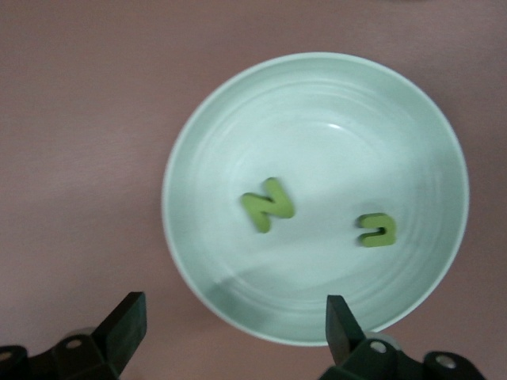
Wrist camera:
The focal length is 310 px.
- Which edge of the image, left or right, is the green foam U-like letter at (389, 230) closer to than the gripper is?
- Right
- If the image were flipped top to bottom before planning, on which side, right or left, would the pale mint green round plate at (171, 198) appear?
- Left
